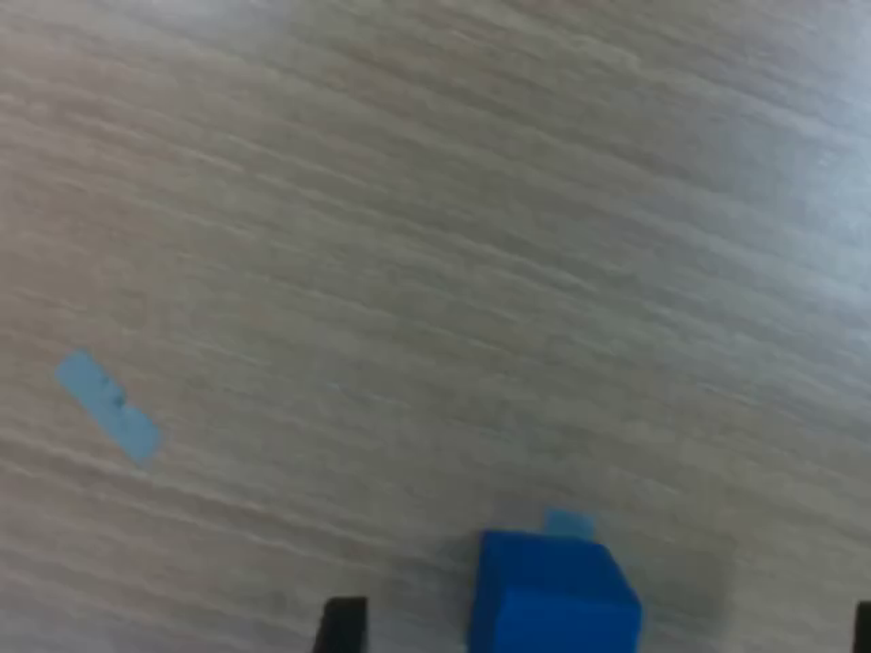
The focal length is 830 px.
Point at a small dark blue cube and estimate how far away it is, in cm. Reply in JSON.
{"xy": [554, 595], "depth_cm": 14.2}
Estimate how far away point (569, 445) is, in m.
0.17
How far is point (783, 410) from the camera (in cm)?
16.7
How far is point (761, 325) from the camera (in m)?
0.16
